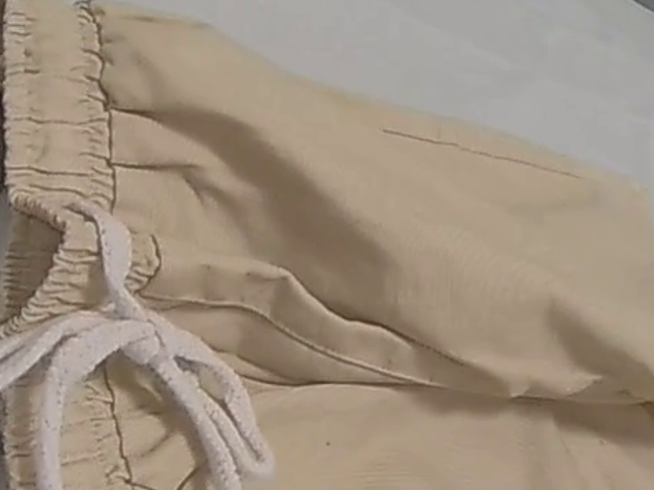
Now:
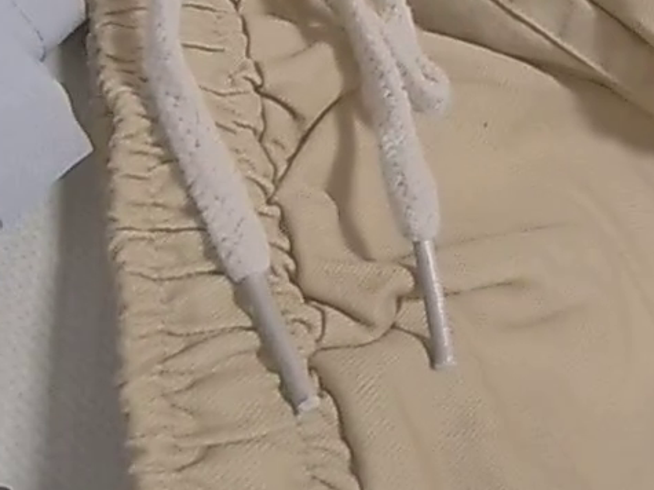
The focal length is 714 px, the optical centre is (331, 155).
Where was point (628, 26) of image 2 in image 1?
[443, 354]
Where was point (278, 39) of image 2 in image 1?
[144, 432]
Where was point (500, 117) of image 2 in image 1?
[344, 433]
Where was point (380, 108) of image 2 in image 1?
[220, 488]
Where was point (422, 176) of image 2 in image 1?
out of view
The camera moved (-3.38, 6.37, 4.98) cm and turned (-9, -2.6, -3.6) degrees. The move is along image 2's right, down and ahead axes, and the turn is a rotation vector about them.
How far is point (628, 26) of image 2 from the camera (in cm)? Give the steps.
In image 1: (443, 354)
Lens distortion: too large to triangulate
Estimated depth ≈ 17.5 cm
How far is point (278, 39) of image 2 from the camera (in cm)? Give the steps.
In image 1: (144, 432)
Lens distortion: too large to triangulate
Estimated depth ≈ 13.6 cm
